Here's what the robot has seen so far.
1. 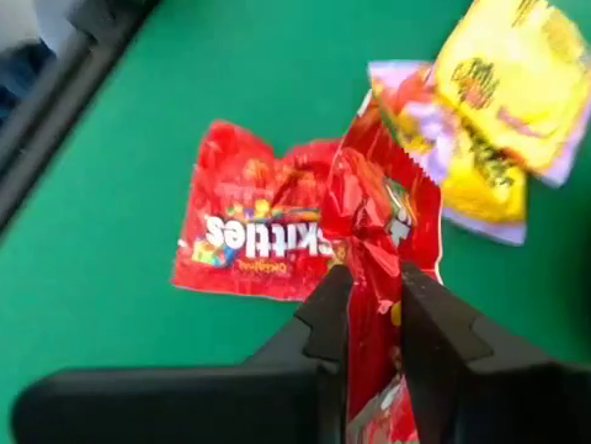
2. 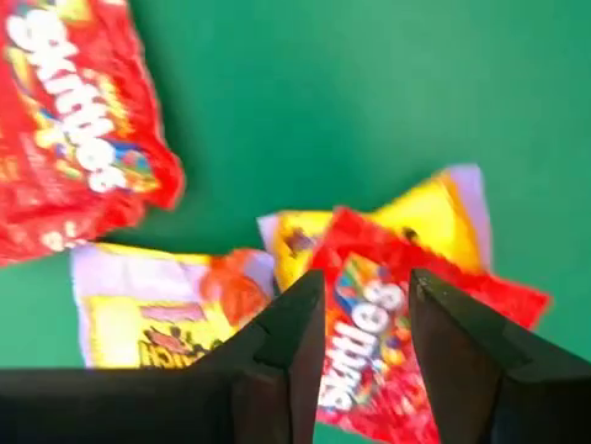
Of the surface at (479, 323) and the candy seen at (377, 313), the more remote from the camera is the candy seen at (377, 313).
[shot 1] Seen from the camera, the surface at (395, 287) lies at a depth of 9.2 cm.
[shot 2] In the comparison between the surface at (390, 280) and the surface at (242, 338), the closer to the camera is the surface at (242, 338).
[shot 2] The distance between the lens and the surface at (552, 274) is 14.2 cm.
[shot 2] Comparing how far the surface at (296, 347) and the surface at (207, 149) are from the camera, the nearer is the surface at (296, 347).
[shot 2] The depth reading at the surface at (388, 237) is 11.7 cm.
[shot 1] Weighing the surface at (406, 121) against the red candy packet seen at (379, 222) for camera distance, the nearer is the red candy packet seen at (379, 222).
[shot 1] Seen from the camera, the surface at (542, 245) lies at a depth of 17.6 cm.
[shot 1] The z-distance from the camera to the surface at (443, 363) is 6.8 cm.
